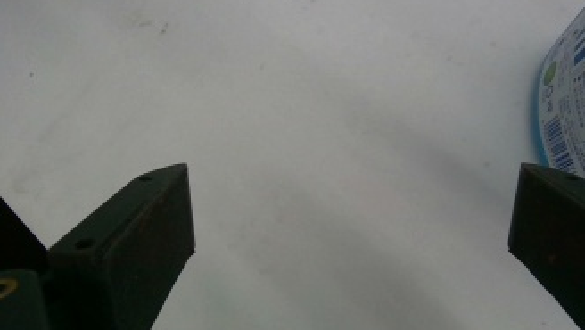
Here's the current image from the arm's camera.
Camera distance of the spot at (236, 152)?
Close to 7.7 in.

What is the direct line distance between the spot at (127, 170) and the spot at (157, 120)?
~1.2 in

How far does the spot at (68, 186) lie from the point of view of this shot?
Roughly 8.0 in from the viewpoint.

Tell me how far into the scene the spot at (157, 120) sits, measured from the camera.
It's roughly 8.2 in from the lens.

